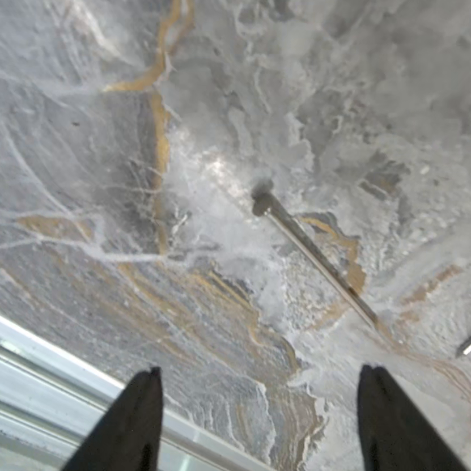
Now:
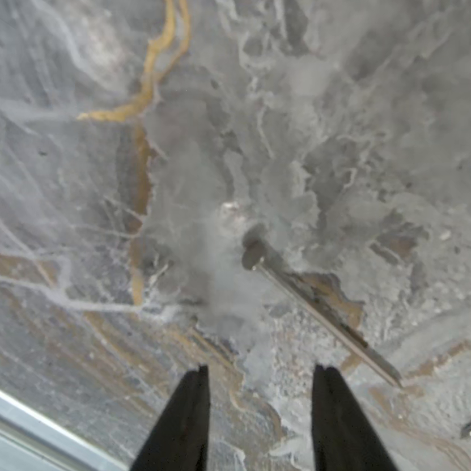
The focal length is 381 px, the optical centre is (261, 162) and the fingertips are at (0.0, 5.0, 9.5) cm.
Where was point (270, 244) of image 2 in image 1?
[273, 193]
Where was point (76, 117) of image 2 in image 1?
[102, 90]
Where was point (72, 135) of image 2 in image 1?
[99, 105]
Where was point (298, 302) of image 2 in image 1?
[300, 245]
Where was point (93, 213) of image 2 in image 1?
[120, 174]
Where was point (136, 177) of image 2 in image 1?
[156, 138]
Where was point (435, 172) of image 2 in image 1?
[410, 113]
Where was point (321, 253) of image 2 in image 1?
[318, 194]
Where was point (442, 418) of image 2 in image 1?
[438, 340]
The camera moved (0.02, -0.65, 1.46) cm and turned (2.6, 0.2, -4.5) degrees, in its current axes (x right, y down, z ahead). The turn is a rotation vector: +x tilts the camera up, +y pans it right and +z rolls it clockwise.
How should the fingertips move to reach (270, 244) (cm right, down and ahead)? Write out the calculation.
In image 1: (273, 193)
Lens distortion: small, but non-square pixels can throw off triangulation
Depth by eye ≈ 9.5 cm
Right of the camera = (x - centre x) × depth / focal length = (270 - 261) × 9.5 / 381 = 0.2 cm
Down from the camera = (y - centre y) × depth / focal length = (244 - 162) × 9.5 / 381 = 2.0 cm
Offset = (right, down, depth) - fingertips = (0.2, 2.0, 9.5) - (0.0, 5.0, 9.5) = (0.2, -3.0, 0.0) cm
Between the fingers? no
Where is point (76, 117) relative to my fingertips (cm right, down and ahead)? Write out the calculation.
In image 1: (102, 90)
Lens distortion: small
Corrected for the turn = (102, 90) rotated by (-2.6, -0.2, 4.5) degrees = (107, 95)
Parallax in x = 107 - 76 = 31 px
Pixels from centre = 107 - 261 = -154 px
Depth = (focal length × move right - pixels from centre × move ahead) / parallax = (381 × 0.02 - (-154) × 1.46) / 31 = (7.62 - (-224.84)) / 31 = 232.46 / 31 = 7.5 cm
Right of the camera = (x - centre x) × depth / focal length = (76 - 261) × 7.5 / 381 = -3.6 cm
Down from the camera = (y - centre y) × depth / focal length = (117 - 162) × 7.5 / 381 = -0.9 cm
Offset = (right, down, depth) - fingertips = (-3.6, -0.9, 7.5) - (0.0, 5.0, 9.5) = (-3.6, -5.9, -2.0) cm
Between the fingers? no
